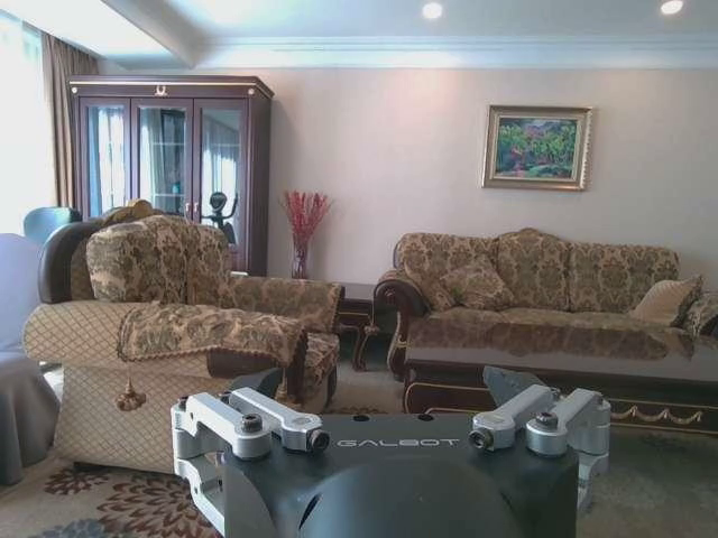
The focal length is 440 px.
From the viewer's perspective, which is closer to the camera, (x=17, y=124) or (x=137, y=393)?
(x=137, y=393)

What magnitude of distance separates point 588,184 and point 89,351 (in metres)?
3.43

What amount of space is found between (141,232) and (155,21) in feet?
7.51

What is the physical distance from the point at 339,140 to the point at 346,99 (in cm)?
33.1

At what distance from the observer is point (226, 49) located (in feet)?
11.85

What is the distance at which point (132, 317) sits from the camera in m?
1.43

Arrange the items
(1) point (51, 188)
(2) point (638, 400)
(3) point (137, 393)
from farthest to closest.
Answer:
(1) point (51, 188)
(2) point (638, 400)
(3) point (137, 393)

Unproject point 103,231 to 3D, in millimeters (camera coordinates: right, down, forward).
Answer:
(-910, -154, 1558)

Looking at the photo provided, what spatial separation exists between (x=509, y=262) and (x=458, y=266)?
382 mm

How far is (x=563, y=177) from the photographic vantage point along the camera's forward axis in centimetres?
340.7

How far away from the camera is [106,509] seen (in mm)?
1438

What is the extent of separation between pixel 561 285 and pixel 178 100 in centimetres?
313.7

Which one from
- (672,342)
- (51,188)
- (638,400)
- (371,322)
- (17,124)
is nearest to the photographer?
(638,400)

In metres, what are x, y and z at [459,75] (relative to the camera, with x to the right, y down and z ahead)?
(0.773, -1.553, 3.424)

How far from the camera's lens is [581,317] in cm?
296.2

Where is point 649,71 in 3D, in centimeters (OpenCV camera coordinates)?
(215.5, -152.1, 326.2)

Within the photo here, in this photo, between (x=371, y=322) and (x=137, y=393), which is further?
(x=371, y=322)

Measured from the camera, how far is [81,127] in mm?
3401

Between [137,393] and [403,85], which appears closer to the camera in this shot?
[137,393]

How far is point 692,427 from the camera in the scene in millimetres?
1542

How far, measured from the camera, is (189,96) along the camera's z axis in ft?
10.71

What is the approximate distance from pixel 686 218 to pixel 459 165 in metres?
1.76

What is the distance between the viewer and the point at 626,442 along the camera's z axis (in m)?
2.08
